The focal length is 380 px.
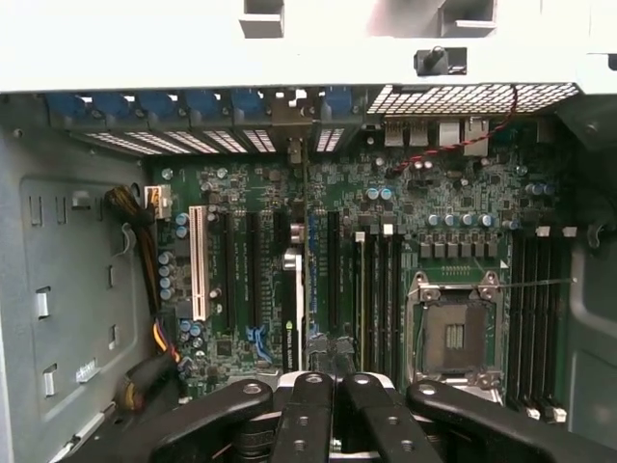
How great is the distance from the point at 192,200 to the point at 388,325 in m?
0.180

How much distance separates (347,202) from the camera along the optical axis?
0.291m

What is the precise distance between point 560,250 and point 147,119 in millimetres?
304

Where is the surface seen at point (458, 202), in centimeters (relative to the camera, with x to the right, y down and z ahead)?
(11.6, -2.6, 29.1)

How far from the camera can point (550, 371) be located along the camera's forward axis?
30.0 cm

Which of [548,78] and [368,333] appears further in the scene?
[368,333]

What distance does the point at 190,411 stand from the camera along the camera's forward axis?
0.091 m

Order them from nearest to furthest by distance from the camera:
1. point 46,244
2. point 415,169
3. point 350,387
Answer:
point 350,387, point 46,244, point 415,169

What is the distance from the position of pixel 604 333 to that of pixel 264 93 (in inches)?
11.15

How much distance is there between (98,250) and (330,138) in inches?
5.99

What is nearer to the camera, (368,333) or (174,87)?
(174,87)

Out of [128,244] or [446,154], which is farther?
[446,154]

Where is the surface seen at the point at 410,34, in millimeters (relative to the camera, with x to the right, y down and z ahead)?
(80, -158, 295)

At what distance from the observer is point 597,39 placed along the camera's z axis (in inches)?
11.81

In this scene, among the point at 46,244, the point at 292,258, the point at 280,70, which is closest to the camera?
the point at 280,70

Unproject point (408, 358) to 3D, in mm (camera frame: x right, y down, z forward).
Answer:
(80, 97, 299)

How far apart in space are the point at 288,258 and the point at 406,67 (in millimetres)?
127

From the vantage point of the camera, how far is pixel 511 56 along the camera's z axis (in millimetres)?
138

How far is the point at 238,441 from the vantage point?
0.306ft

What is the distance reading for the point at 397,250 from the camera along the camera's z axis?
0.952 feet

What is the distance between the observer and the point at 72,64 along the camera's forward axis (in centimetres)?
13.6

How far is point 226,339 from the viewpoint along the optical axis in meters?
0.299

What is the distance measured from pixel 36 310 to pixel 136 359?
112mm
